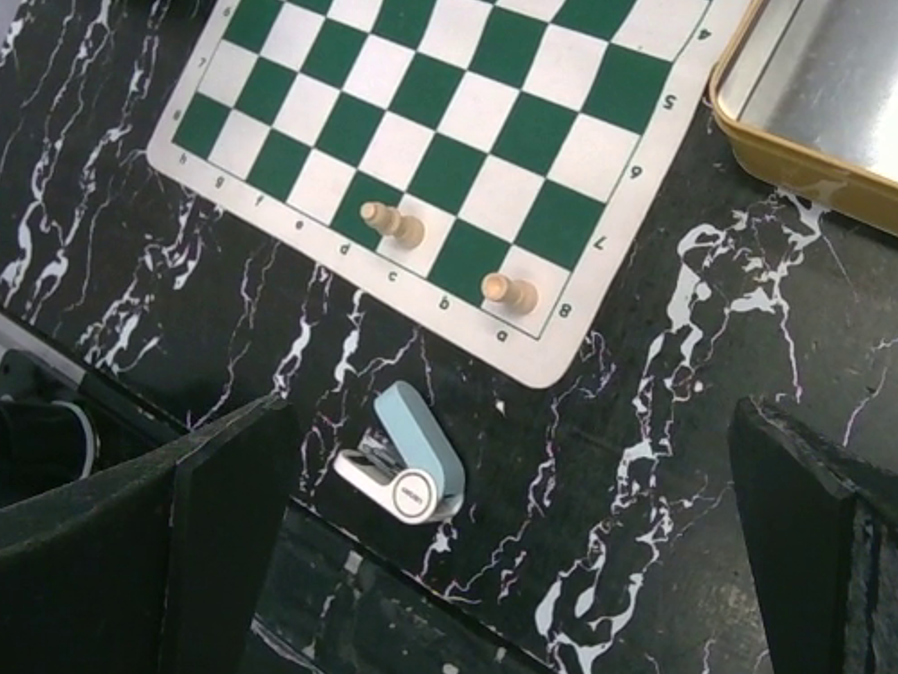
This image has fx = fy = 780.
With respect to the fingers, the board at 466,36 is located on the left.
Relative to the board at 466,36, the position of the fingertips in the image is lower.
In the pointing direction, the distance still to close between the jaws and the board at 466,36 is 0.311 m.
